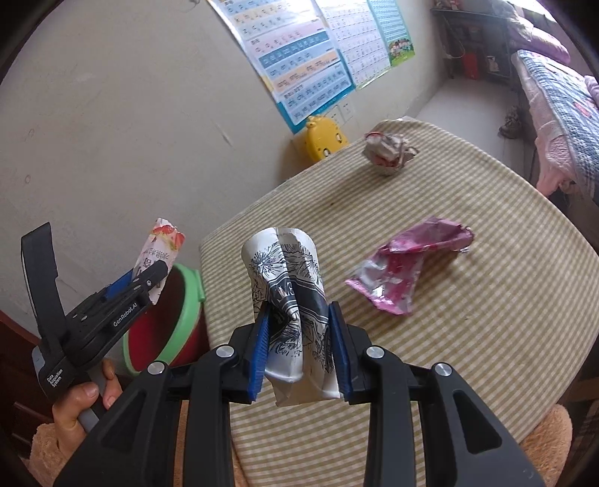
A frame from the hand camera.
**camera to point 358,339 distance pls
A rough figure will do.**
roughly 0.09 m

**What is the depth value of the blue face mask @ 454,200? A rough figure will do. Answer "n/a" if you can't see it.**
n/a

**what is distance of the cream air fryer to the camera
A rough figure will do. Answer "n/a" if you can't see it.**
n/a

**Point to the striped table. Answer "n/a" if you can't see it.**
468,337

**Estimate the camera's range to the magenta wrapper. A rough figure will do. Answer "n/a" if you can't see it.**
roughly 0.23 m

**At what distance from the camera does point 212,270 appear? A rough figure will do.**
roughly 0.39 m

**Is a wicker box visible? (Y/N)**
N

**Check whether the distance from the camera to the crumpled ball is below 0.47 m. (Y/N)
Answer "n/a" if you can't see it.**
Y

